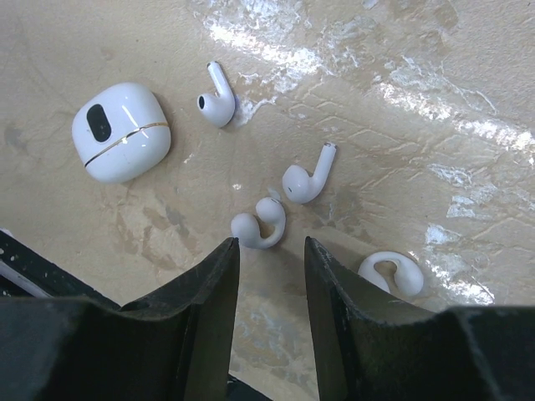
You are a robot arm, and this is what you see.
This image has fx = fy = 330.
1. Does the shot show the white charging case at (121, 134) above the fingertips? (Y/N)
Y
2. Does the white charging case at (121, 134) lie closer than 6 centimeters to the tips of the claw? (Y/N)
N
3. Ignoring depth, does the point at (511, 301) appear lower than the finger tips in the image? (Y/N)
Y
